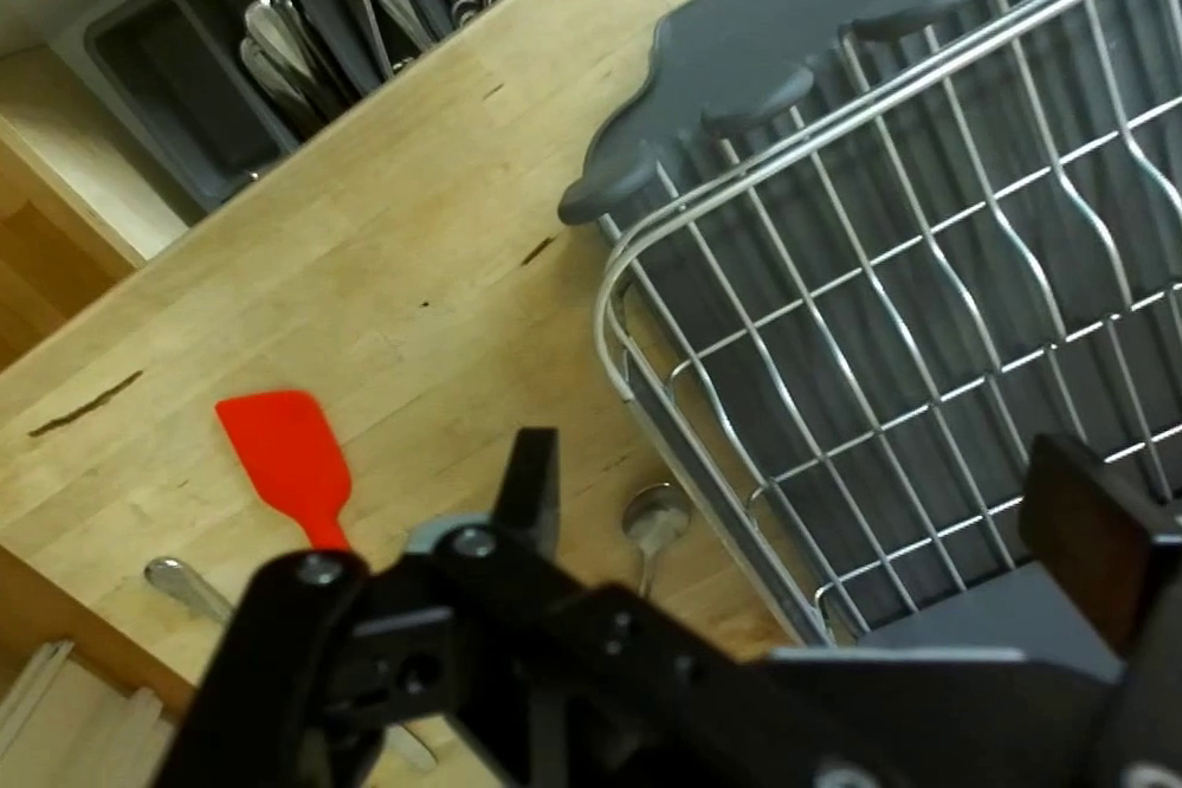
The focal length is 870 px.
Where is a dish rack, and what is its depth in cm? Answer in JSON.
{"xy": [973, 239], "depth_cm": 40.2}
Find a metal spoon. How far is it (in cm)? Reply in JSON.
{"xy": [657, 514], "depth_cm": 51.7}
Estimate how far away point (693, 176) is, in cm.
37.5
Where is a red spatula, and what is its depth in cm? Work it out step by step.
Location: (283, 440)
Edges: (255, 489), (339, 447)
Size in pixels = √((339 − 255)² + (489 − 447)²) = 94 px
True size ≈ 5.7 cm
Depth = focal length × true size ÷ size in pixels = 870 × 5.7 ÷ 94 = 52.8 cm
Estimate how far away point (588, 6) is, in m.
0.392
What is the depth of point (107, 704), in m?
1.771
